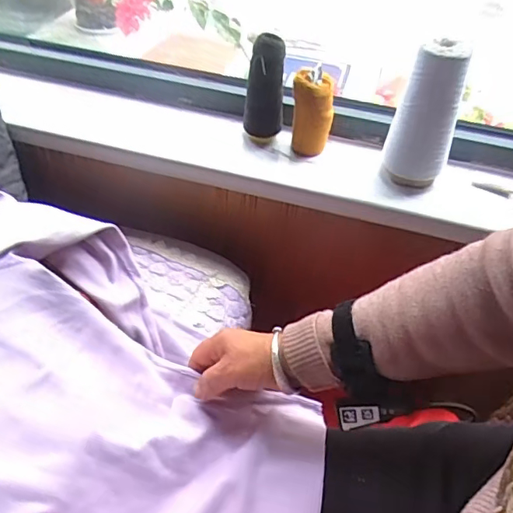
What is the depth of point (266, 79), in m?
0.682
